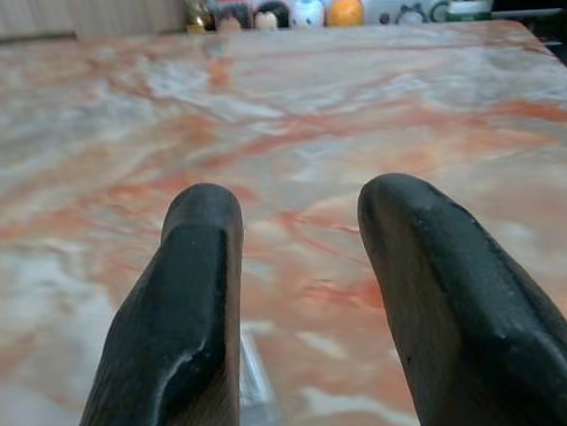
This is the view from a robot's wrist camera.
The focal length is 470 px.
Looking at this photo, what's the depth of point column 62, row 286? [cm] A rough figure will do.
25cm.
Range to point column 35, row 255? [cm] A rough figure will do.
28cm.
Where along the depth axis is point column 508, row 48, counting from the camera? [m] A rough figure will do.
0.58m.
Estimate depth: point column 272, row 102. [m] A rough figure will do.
0.47m.
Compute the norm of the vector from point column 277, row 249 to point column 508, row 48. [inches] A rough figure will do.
19in.
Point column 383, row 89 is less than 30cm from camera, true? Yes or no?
No.
